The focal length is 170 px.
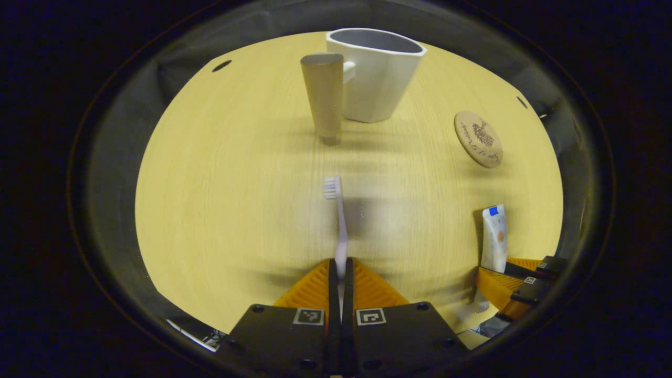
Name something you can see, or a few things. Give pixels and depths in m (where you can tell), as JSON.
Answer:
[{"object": "toothbrush", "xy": [342, 251], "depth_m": 0.149}, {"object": "cup", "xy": [375, 73]}]

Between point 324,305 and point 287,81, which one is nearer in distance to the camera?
point 324,305

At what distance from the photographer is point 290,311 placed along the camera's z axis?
60mm

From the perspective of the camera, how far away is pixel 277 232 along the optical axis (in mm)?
166

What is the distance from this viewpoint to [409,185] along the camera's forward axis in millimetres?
169

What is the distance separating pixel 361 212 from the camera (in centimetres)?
16.7

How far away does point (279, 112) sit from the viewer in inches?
7.58

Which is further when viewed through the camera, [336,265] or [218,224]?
[218,224]

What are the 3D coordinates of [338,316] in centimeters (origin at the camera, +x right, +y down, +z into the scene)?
(0.2, 7.0, 6.1)

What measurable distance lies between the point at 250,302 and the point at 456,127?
39.1 cm

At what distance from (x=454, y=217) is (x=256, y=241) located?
23.0cm

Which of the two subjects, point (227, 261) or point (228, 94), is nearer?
point (227, 261)

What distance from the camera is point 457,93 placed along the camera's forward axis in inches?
7.27

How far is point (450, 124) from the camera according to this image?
0.582ft

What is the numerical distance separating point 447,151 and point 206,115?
39.1cm

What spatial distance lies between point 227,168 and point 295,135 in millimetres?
102

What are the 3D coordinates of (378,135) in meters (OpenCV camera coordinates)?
(0.050, -0.073, 0.180)

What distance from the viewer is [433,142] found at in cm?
17.6
